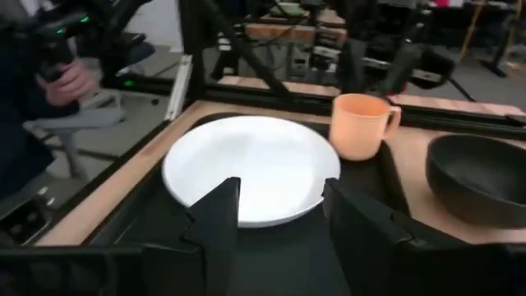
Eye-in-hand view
Prompt: Between saying the mug at (358, 130) is on the photo's right and saying it is on the photo's left, which is the mistake, the second or the first?
Response: the second

Prompt: If the wrist turned the camera toward the mug at (358, 130), would it be turning left or right?
Response: right

